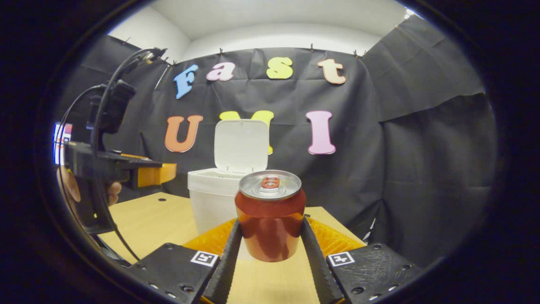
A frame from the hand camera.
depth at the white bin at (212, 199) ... 312 millimeters
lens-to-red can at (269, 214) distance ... 100 millimeters
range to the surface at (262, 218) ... 100 millimeters
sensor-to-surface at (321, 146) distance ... 812 millimeters
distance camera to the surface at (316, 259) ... 68 millimeters
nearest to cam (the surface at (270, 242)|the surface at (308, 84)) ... the surface at (270, 242)
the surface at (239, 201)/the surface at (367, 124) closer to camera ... the surface at (239, 201)
